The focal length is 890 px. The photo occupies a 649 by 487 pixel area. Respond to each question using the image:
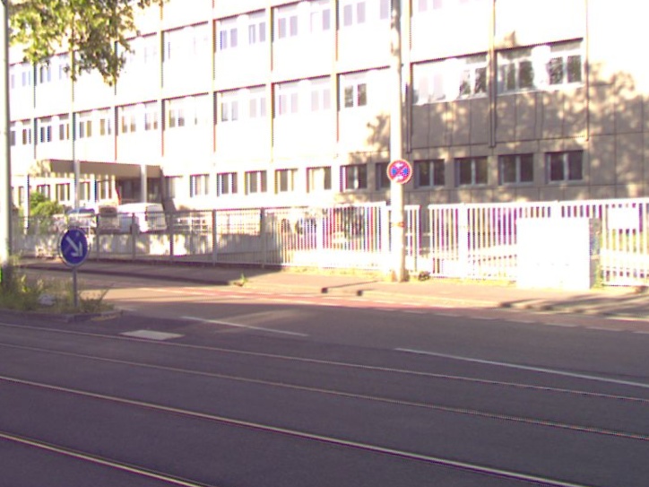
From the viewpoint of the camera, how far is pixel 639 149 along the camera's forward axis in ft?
145

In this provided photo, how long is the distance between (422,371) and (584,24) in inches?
1541

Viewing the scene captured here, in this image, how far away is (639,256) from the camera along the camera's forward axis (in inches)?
1032

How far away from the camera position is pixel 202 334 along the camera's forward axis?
1256 centimetres

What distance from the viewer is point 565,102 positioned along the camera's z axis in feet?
152

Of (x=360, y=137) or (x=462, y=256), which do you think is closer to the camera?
(x=462, y=256)

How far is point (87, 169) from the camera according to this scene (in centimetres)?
5514

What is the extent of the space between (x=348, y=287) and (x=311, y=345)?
38.7 ft

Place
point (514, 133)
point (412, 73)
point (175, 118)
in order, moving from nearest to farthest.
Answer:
point (514, 133), point (412, 73), point (175, 118)

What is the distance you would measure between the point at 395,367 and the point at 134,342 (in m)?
3.77

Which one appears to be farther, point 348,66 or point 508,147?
point 348,66

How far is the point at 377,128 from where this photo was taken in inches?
2037

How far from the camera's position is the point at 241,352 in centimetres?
1092

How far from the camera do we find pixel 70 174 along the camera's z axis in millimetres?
53932

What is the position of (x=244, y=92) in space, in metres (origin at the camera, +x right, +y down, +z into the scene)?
(-5.19, -9.34, 57.03)

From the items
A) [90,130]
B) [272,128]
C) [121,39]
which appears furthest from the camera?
[90,130]

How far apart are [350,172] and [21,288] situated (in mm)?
40163

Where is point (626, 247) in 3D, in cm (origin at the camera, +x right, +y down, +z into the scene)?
(822, 7, 2701)

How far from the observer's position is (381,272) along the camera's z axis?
25357mm

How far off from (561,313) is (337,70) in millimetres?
37307

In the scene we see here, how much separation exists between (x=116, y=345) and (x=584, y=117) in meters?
37.8

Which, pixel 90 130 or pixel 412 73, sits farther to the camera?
pixel 90 130

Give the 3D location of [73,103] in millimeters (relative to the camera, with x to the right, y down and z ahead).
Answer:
(-19004, -10393, 65854)
